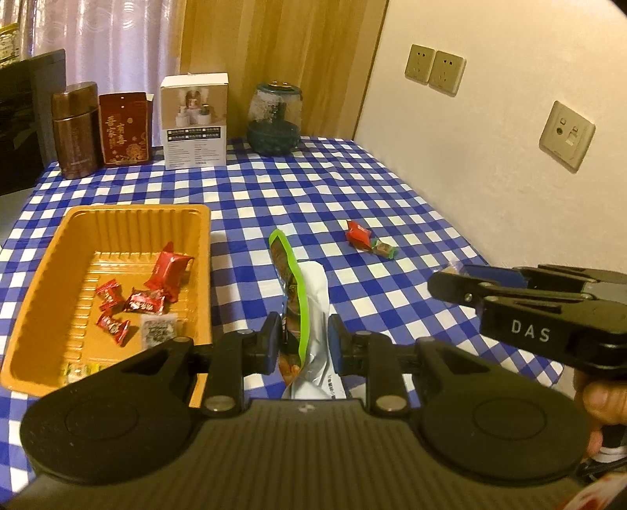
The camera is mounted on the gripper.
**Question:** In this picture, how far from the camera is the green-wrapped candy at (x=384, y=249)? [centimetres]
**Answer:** 44.8 centimetres.

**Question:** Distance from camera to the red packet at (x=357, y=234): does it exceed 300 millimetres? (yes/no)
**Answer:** Yes.

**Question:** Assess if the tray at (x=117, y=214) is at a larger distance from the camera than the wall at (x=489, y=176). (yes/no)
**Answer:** No.

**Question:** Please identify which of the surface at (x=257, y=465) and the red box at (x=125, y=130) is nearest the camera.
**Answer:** The surface at (x=257, y=465).

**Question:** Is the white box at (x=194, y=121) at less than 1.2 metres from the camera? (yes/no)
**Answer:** Yes.

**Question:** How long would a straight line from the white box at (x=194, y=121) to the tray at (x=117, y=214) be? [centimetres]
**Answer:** 26.6 centimetres.

